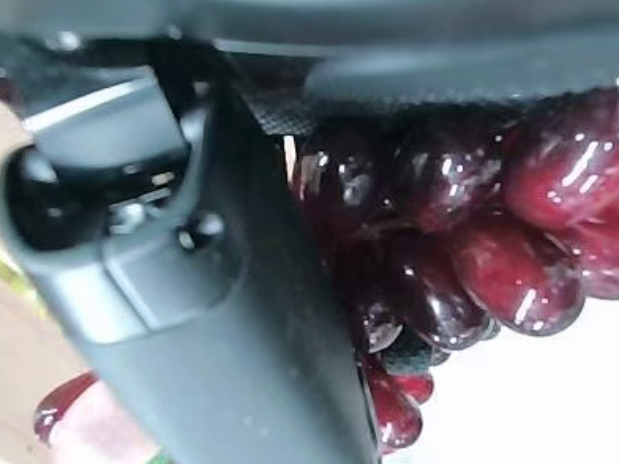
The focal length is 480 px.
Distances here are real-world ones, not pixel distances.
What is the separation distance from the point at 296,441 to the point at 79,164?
0.053 metres

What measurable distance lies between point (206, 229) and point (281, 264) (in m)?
0.016

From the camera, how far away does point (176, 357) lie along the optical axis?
0.201ft

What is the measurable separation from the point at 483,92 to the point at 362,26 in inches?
0.85

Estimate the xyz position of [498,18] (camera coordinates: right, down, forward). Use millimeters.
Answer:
(20, -22, 51)

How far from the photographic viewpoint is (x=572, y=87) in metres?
0.065

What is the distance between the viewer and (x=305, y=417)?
0.251ft

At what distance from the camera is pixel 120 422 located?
10.3cm

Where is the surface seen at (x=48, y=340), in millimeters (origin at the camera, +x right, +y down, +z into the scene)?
(-117, 49, 217)

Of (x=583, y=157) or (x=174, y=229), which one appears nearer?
(x=174, y=229)

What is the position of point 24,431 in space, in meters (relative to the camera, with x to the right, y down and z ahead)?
(-0.118, 0.083, 0.196)

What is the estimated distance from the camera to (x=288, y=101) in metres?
0.084

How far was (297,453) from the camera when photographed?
0.080m

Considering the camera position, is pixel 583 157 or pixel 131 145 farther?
pixel 583 157

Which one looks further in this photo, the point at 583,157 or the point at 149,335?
the point at 583,157

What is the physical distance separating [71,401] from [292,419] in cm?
6.3

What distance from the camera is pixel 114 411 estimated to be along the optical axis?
10.4 cm

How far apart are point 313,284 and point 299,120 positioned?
0.100 ft

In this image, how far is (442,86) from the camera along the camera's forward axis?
0.062 meters

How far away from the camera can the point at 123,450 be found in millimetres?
102

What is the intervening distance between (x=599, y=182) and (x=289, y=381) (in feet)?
0.210
